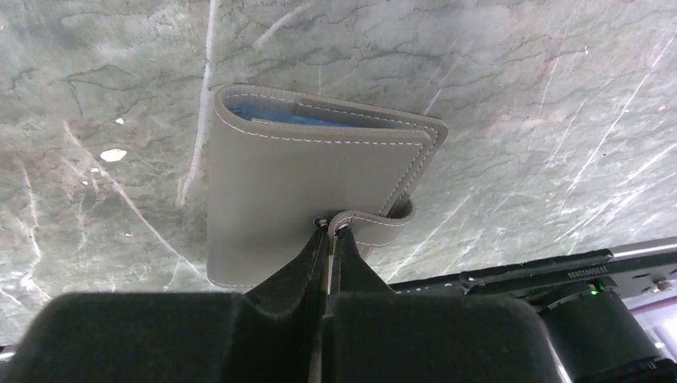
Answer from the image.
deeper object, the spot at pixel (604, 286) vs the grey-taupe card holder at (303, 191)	spot at pixel (604, 286)
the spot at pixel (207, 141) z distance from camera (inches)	4.7
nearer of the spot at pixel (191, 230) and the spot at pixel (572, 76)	spot at pixel (572, 76)
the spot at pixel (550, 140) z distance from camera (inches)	6.0
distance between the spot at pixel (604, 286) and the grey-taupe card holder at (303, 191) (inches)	10.1
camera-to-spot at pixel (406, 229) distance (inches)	7.3
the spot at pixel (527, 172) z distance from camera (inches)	6.6
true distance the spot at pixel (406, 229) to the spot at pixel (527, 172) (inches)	2.6
